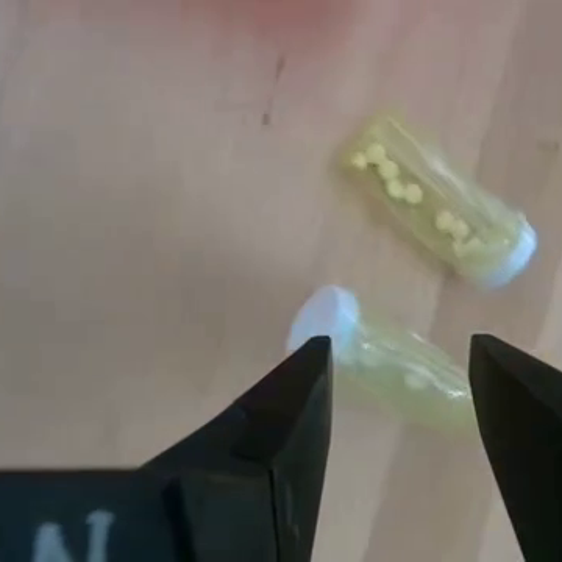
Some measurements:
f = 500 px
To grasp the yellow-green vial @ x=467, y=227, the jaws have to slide right.
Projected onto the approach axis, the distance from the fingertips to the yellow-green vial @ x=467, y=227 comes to 5.6 centimeters.
